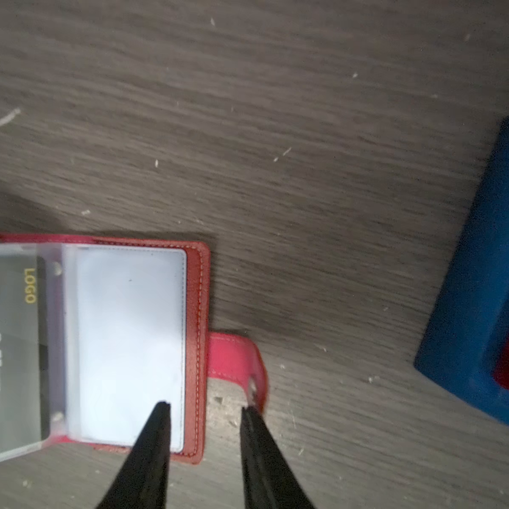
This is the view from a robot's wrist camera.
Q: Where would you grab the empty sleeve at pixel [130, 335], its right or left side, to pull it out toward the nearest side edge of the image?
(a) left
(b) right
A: (a) left
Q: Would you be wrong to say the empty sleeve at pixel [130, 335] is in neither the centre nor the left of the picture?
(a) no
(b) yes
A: (b) yes
